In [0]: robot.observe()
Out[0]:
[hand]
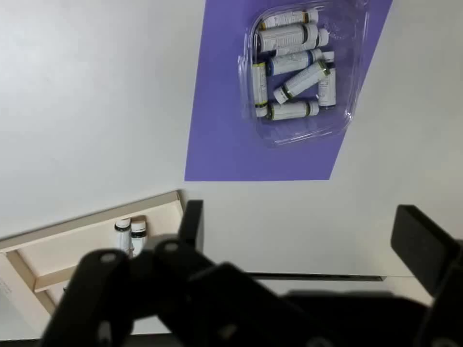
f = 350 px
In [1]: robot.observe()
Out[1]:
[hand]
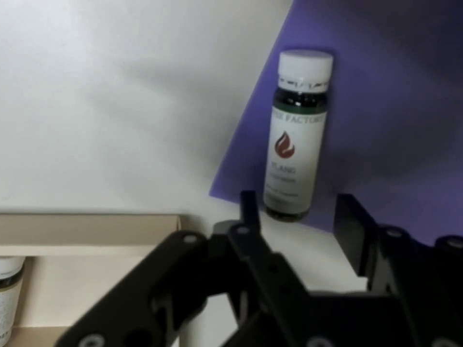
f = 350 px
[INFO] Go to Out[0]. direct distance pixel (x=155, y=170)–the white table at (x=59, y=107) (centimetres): 15.2
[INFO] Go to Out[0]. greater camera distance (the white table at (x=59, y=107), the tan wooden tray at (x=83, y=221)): tan wooden tray
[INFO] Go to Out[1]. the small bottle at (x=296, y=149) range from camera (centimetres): 15.9
